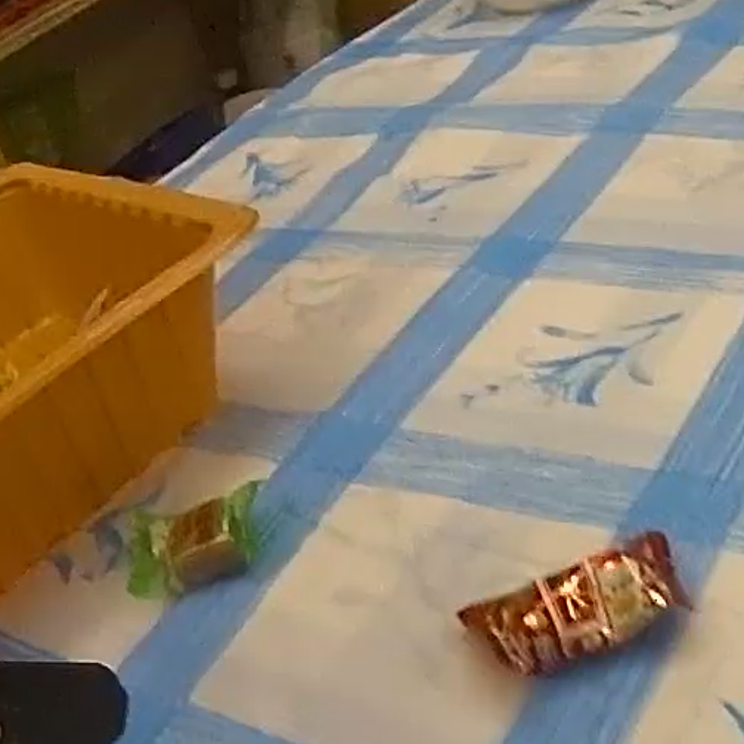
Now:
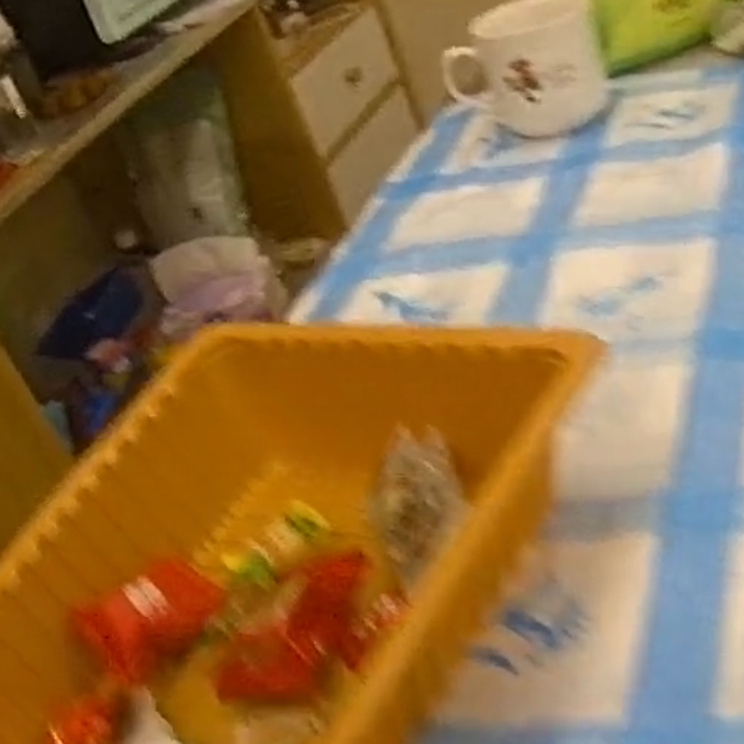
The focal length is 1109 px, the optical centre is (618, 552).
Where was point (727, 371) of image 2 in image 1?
[487, 286]
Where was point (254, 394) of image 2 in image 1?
[35, 240]
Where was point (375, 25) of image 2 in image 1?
out of view
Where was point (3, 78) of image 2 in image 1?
out of view
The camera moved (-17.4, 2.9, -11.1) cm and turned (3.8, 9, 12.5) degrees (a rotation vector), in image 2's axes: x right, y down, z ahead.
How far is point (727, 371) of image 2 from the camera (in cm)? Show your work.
In image 1: (487, 286)
Lens distortion: small
Corrected for the turn = (487, 286) rotated by (-3.8, -9, -12.5) degrees = (261, 409)
Shift in x = 261 − 727 = -466 px
Pixels from centre = 261 − 618 = -357 px
Depth = (focal length × move right − pixels from centre × move ahead) / shift = (1109 × (-17.4) − (-357) × (-11.1)) / (-466) = (-19296.6 − 3962.7) / (-466) = -23259.3 / (-466) = 49.9 cm
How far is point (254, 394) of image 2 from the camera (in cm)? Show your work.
In image 1: (35, 240)
Lens distortion: too large to triangulate
Estimated depth ≈ 50.0 cm
